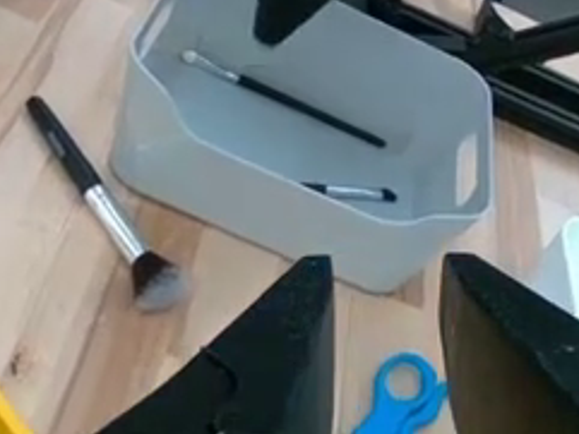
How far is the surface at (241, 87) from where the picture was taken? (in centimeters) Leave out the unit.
49.8
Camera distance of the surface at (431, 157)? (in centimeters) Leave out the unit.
48.8
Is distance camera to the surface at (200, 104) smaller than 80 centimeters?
yes
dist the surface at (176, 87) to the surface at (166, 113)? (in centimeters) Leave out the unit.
12.1
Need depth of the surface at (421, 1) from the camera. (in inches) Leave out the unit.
26.5
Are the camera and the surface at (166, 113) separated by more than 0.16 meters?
yes
